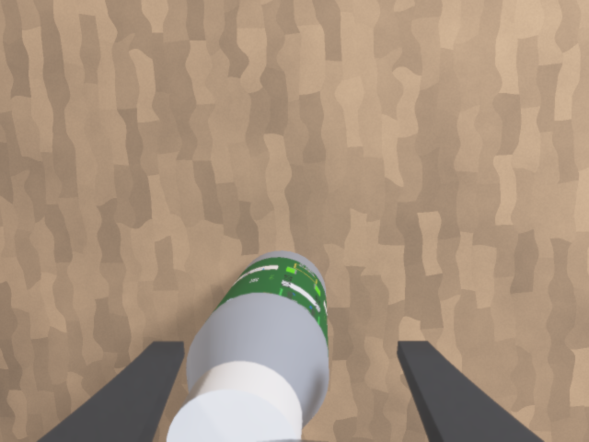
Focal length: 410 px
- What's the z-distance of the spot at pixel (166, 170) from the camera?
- 7.9 inches
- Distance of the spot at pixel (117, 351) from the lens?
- 8.4 inches
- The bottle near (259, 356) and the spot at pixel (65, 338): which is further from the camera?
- the spot at pixel (65, 338)
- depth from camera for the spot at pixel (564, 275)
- 7.6 inches
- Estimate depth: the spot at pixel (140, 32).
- 7.6 inches
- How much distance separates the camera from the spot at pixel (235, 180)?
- 7.8 inches
